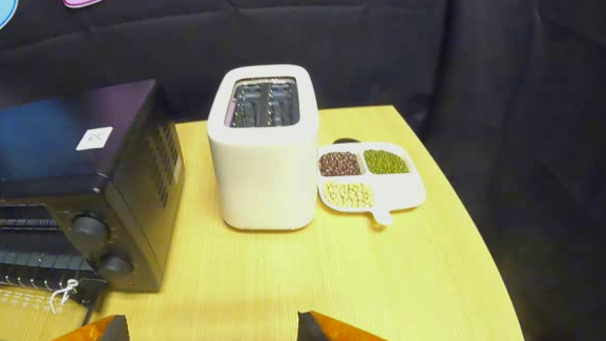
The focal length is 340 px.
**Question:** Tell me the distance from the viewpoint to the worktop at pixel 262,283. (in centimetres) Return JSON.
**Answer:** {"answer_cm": 36.5}

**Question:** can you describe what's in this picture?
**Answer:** a white toaster stands on a light wooden table between a black oven and a white divided tray of beans, with dark fabric behind.

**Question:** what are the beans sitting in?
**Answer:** a white divided tray

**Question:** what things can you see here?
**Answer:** a black oven, a white toaster, a white divided tray with three kinds of beans, a wooden table and a dark backdrop.

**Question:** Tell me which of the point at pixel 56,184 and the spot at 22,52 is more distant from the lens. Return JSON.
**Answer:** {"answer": "spot at 22,52"}

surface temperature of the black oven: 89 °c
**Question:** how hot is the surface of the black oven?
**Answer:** the black oven's surface is at 89 °c.

